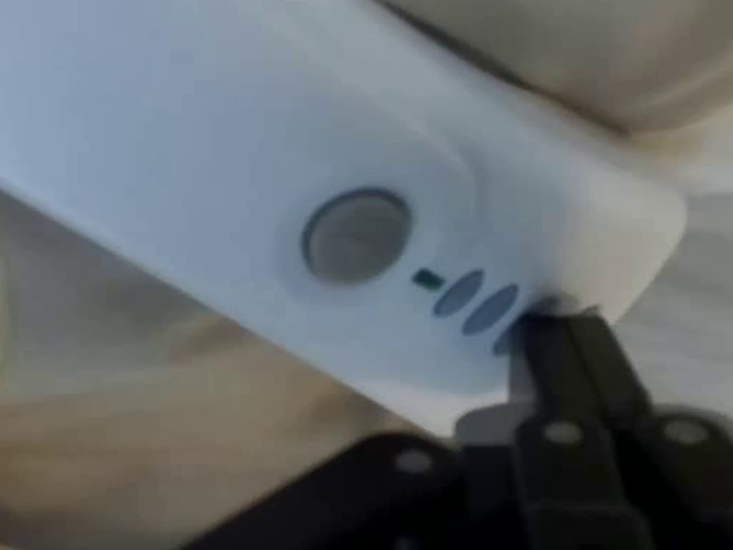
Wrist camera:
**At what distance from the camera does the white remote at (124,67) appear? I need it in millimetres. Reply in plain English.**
The depth of the white remote at (124,67) is 113 millimetres.

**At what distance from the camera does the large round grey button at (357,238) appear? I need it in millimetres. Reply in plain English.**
The depth of the large round grey button at (357,238) is 133 millimetres.

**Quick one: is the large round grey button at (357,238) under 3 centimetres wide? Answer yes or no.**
yes

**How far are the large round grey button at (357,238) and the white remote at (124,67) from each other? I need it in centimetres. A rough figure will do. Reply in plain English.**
Measured point to point, the large round grey button at (357,238) and the white remote at (124,67) are 4 centimetres apart.

